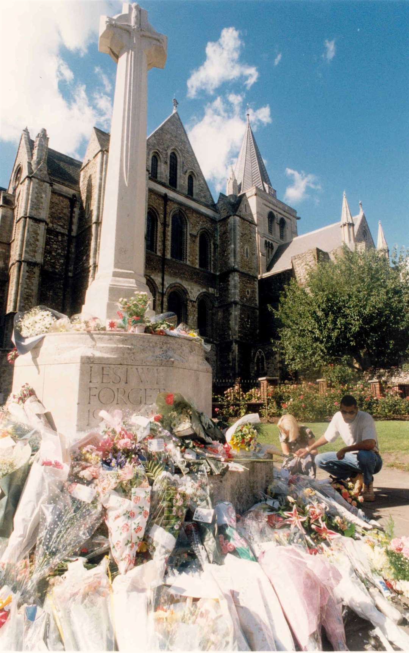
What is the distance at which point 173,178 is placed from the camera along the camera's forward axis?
961 inches

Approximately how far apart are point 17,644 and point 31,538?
608 millimetres

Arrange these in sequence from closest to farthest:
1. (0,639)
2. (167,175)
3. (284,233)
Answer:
(0,639)
(167,175)
(284,233)

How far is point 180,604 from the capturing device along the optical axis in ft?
7.30

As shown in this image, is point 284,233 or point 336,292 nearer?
point 336,292

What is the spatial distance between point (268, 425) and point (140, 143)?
9153 millimetres

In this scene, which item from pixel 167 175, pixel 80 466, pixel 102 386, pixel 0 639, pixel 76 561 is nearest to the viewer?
pixel 0 639

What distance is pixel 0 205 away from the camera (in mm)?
20469

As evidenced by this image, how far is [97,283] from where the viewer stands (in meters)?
5.55

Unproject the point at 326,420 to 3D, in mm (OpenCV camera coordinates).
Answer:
(4110, 3176, 13359)

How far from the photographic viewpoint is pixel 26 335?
4676 millimetres

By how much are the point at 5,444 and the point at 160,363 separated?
1.65 metres

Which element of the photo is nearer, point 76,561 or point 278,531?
point 76,561

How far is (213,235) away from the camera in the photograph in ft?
83.3

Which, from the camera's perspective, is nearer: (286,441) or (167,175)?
(286,441)

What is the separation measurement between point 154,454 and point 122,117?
203 inches

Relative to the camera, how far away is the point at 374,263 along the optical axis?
21266 millimetres

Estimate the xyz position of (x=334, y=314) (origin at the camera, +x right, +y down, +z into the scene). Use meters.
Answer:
(6.50, -0.58, 19.78)

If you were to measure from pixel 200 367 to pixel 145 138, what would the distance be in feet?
12.6

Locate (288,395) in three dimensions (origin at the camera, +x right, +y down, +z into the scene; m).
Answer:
(3.10, 2.57, 14.71)

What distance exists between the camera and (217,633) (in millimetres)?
1991

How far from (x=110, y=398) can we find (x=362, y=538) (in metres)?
2.64

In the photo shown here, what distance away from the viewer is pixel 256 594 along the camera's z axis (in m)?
2.34
